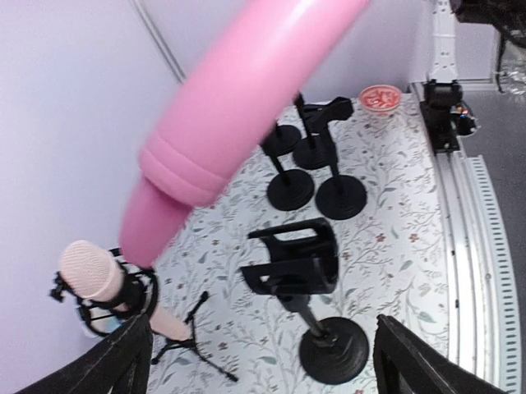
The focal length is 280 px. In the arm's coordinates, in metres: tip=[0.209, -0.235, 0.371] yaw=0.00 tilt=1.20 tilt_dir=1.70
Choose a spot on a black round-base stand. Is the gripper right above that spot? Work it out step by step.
Black round-base stand: pixel (334, 364)
Where the gripper would land: (341, 379)
Error right in the picture ≈ -0.007 m
Error up in the picture ≈ 0.024 m
Picture right, in the arm's axes = (cos(yaw), sin(yaw)) = (cos(0.00), sin(0.00)) = (1.000, 0.000)
Picture up, in the arm's axes = (-sin(yaw), cos(yaw)) = (0.000, 1.000)
Move = error right × picture right + error up × picture up = -0.007 × (1.000, 0.000) + 0.024 × (0.000, 1.000) = (-0.007, 0.024) m
Target = tip + move = (0.209, -0.235) + (-0.007, 0.024) = (0.202, -0.211) m
Distance to move = √((-0.007)² + 0.024²) = 0.025 m
Lined up (within 0.02 m)? 0.025 ≥ 0.02, so no
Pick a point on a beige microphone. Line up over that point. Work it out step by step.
Beige microphone: pixel (90, 270)
Where the gripper would land: (341, 379)
Error right in the picture ≈ -0.166 m
Error up in the picture ≈ 0.063 m
Picture right, in the arm's axes = (cos(yaw), sin(yaw)) = (cos(0.00), sin(0.00)) = (1.000, 0.000)
Picture up, in the arm's axes = (-sin(yaw), cos(yaw)) = (0.000, 1.000)
Move = error right × picture right + error up × picture up = -0.166 × (1.000, 0.000) + 0.063 × (0.000, 1.000) = (-0.166, 0.063) m
Target = tip + move = (0.209, -0.235) + (-0.166, 0.063) = (0.043, -0.172) m
Distance to move = √((-0.166)² + 0.063²) = 0.178 m
Already lined up (within 0.02 m)? 0.178 ≥ 0.02, so no
